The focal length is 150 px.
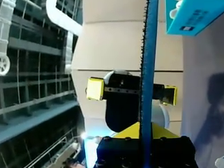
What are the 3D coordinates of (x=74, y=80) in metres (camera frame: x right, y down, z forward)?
(-0.481, -0.036, 1.825)

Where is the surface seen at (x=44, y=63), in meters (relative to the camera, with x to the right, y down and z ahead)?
(-3.041, -0.795, 5.987)

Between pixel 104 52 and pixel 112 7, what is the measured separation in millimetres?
665

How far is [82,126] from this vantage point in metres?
8.325

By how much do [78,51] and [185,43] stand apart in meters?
1.399

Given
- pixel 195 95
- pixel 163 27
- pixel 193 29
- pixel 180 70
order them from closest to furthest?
pixel 193 29 → pixel 195 95 → pixel 180 70 → pixel 163 27

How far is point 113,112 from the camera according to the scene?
27.0cm

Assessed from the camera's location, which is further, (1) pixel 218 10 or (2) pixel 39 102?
(2) pixel 39 102

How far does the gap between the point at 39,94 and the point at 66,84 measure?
2.013 metres

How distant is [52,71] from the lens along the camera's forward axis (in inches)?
261.98

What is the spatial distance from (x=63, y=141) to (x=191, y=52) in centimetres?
812.4

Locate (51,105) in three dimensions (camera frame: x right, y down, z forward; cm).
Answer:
(-301.1, 108.6, 673.6)

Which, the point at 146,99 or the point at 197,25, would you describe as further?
the point at 197,25

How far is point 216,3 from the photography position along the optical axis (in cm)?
27.6

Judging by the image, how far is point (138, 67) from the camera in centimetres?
162.5

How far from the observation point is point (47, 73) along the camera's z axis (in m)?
6.295

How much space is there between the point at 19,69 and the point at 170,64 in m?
5.248

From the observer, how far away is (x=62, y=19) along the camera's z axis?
544.2 cm

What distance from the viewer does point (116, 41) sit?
1.794m

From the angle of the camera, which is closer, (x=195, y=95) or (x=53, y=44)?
(x=195, y=95)

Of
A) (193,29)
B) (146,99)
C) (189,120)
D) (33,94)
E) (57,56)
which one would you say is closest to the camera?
(146,99)

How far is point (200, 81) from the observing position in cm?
54.3

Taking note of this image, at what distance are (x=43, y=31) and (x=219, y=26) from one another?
20.737 ft
